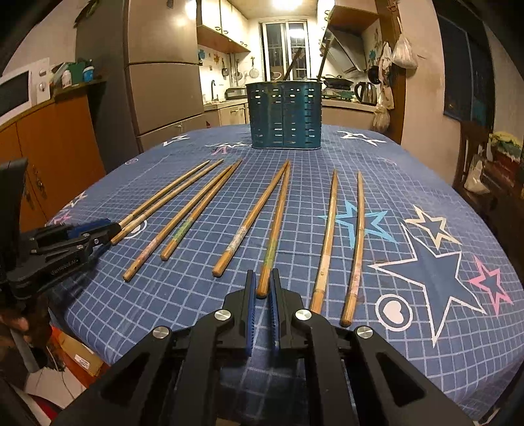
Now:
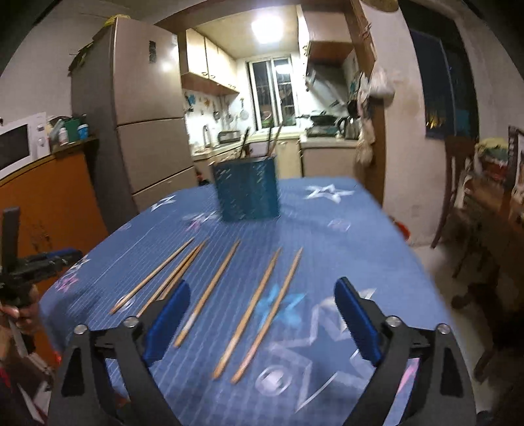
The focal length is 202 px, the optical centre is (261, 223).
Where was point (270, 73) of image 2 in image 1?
[284, 35]
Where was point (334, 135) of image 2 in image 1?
[349, 99]
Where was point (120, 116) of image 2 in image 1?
[132, 55]
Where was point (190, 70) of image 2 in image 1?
[203, 24]
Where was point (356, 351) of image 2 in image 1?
[457, 272]
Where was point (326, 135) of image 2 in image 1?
[340, 98]
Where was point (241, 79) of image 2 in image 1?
[253, 39]
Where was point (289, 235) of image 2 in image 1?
[339, 162]
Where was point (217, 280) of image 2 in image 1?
[271, 194]
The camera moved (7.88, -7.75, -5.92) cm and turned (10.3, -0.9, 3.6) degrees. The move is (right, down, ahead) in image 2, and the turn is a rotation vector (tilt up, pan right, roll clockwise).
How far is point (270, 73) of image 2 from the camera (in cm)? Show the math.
Match in image 1: (284, 35)
Lens distortion: too large to triangulate
Depth ≈ 276.2 cm
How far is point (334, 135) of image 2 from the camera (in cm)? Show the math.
Match in image 1: (349, 99)
Lens distortion: too large to triangulate
Depth ≈ 179.2 cm
